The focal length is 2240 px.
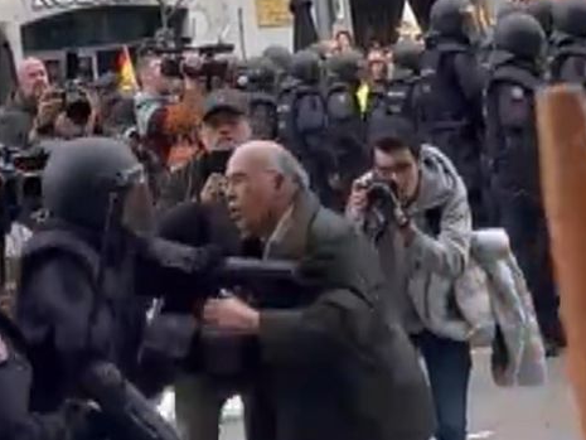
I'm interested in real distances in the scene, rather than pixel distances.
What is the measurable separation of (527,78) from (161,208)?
4.34 m

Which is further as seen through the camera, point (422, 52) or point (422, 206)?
point (422, 52)

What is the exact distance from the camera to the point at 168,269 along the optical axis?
593 centimetres

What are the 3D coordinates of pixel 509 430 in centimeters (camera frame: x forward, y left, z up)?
(1031, -100, -97)

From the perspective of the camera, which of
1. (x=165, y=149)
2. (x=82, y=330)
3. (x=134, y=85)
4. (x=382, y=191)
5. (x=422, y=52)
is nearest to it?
(x=82, y=330)

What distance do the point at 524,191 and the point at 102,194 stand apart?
6.55m

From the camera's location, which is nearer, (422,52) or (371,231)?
(371,231)

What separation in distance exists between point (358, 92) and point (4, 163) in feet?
17.1

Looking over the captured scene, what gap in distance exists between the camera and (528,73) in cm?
1203

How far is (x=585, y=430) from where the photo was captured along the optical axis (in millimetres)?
2550

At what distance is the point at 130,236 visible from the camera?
5856mm

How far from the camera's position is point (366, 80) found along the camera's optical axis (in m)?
16.2

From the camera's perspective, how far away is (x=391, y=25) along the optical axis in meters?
37.6

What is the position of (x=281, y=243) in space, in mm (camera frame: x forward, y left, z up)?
(6115, 31, -65)

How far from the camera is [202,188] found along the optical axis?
7.74 m

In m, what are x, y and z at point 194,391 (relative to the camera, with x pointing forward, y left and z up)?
(6.51, 0.29, -0.50)

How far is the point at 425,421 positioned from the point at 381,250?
110 centimetres

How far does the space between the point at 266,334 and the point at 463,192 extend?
75.2 inches

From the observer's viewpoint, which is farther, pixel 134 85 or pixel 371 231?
pixel 134 85

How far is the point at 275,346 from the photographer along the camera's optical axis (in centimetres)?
587

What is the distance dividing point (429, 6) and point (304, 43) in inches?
603

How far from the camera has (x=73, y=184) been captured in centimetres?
581

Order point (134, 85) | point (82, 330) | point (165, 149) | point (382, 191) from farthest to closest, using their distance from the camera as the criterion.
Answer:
point (134, 85)
point (165, 149)
point (382, 191)
point (82, 330)
